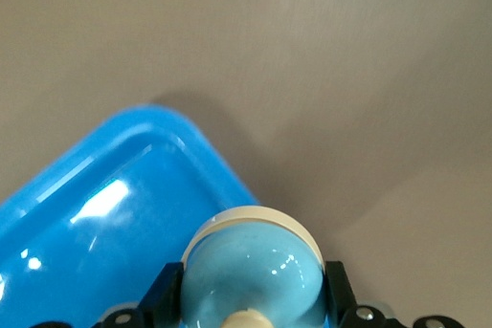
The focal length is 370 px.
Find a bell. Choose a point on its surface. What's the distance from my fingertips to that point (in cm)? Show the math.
Where the fingertips would meet: at (253, 277), depth ≈ 16.4 cm
Bell: at (251, 297), depth ≈ 12.7 cm
Forward = object depth - fingertip depth = 12.7 - 16.4 = -3.7 cm
Right of the fingertips ≈ 0.2 cm
Down from the fingertips ≈ -0.7 cm
Distance = sqrt(forward^2 + right^2 + down^2) = sqrt((-3.7)^2 + 0.2^2 + (-0.7)^2) = 3.8 cm
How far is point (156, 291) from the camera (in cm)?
13.0
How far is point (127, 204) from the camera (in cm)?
23.8
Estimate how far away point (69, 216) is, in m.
0.236
